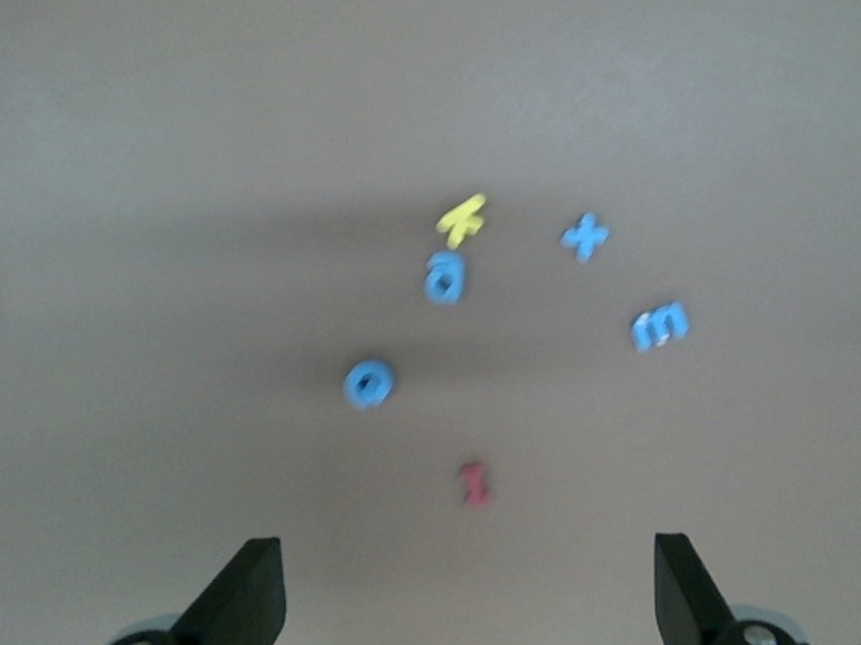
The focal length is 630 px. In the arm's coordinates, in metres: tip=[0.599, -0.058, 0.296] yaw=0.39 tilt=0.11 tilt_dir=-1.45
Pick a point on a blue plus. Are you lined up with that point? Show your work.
Blue plus: pixel (588, 234)
Where the gripper would land: (503, 307)
Offset right in the picture ≈ 0.060 m
Offset up in the picture ≈ 0.053 m
Picture right, in the arm's axes = (cos(yaw), sin(yaw)) = (cos(0.39), sin(0.39)) = (0.925, 0.380)
Picture up, in the arm's axes = (-sin(yaw), cos(yaw)) = (-0.380, 0.925)
Move = offset right × picture right + offset up × picture up = 0.060 × (0.925, 0.380) + 0.053 × (-0.380, 0.925) = (0.035, 0.072) m
Goal = tip + move = (0.599, -0.058) + (0.035, 0.072) = (0.634, 0.014) m
Length of the move = √(0.035² + 0.072²) = 0.080 m
Lined up (within 0.02 m)? 0.080 ≥ 0.02, so no
